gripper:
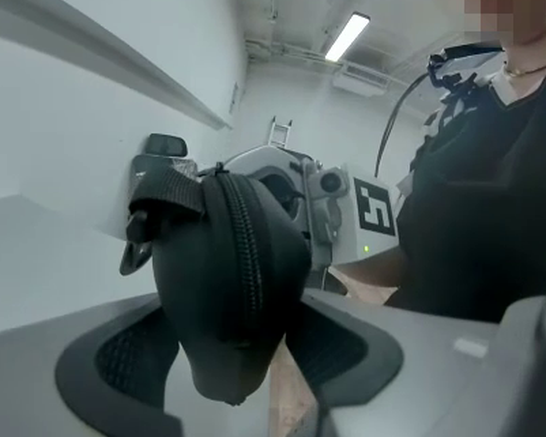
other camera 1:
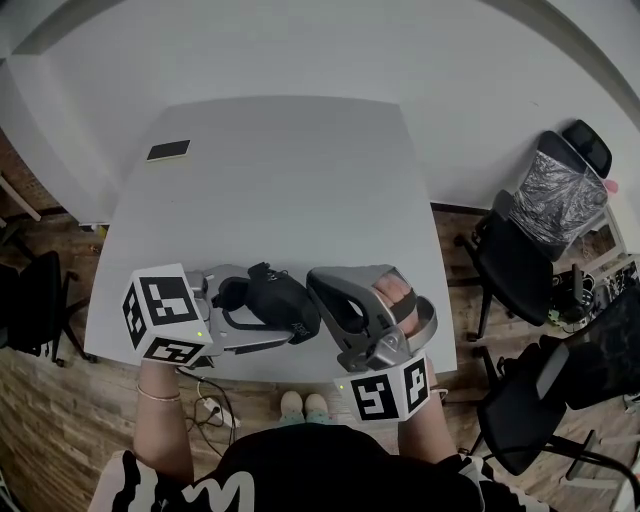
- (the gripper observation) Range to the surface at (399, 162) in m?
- 3.78m.
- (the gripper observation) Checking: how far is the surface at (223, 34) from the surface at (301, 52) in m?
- 1.76m.
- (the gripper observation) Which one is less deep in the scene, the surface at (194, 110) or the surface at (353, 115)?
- The surface at (194, 110).
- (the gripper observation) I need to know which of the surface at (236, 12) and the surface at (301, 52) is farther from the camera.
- The surface at (301, 52).
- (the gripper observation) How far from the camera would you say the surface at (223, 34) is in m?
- 1.77m.
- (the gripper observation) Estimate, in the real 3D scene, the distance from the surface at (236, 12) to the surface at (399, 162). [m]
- 3.84m.
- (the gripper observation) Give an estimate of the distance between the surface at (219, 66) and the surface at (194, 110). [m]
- 0.71m.
